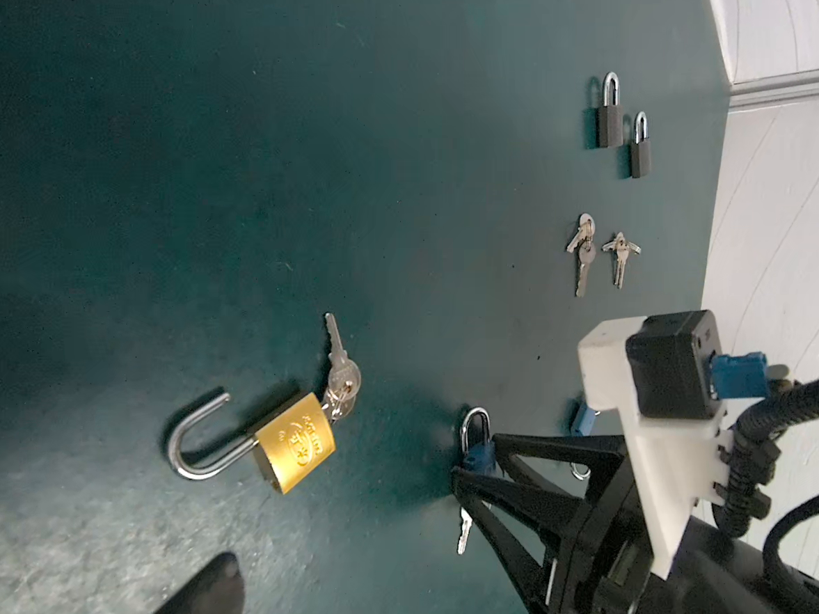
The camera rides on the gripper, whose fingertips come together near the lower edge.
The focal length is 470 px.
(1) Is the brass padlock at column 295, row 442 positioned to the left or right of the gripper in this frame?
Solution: left
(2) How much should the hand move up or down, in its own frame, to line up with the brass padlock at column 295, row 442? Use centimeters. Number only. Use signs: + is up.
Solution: -2.3
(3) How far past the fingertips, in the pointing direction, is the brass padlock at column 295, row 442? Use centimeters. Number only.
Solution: 6.7
